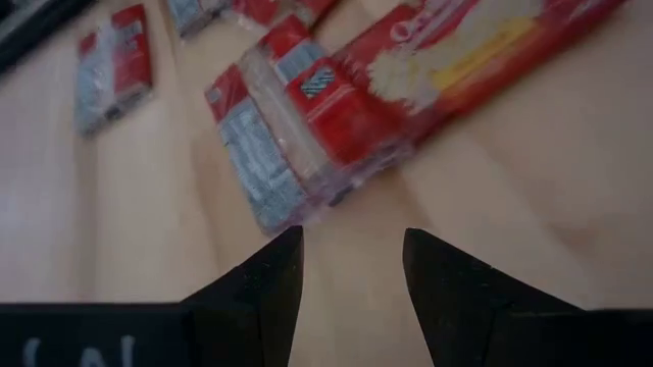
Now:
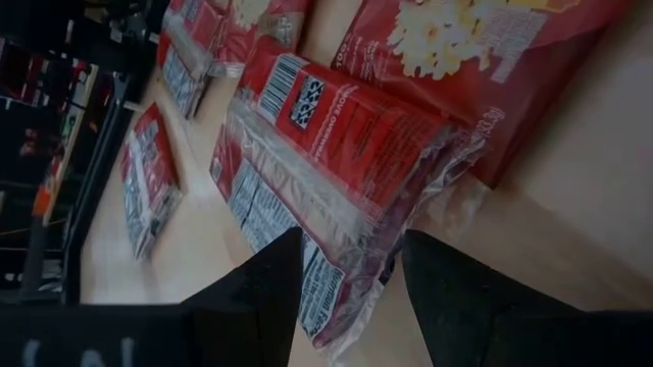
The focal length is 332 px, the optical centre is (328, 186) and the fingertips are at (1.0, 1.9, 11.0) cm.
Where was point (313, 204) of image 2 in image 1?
[299, 149]
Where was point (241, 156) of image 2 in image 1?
[246, 95]
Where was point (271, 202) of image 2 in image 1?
[263, 136]
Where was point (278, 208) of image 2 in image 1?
[268, 142]
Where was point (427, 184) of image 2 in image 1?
[374, 161]
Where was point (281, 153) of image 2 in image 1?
[284, 107]
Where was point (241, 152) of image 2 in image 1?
[247, 92]
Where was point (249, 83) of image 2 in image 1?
[270, 44]
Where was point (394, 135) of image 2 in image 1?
[366, 128]
